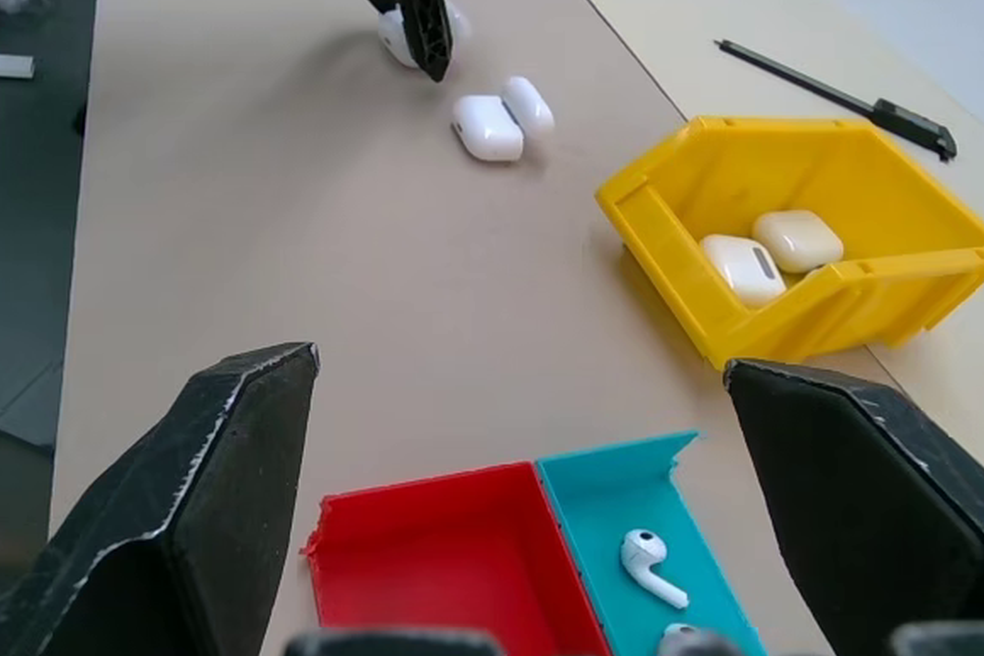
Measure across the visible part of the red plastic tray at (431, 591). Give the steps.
Actual size: about 8.1 cm
Endpoints: (318, 612), (572, 566)
Size in the image = sqrt((572 - 318)^2 + (612 - 566)^2) = 258 px
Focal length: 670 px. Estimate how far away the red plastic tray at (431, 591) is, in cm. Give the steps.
Depth = focal length * actual size / size in the image = 670 * 8.1 / 258 = 21.0 cm
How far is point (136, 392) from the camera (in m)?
0.242
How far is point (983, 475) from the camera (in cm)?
6.3
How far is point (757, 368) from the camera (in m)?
0.092
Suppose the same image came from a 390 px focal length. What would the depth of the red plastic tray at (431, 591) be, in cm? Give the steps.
Depth = focal length * actual size / size in the image = 390 * 8.1 / 258 = 12.2 cm
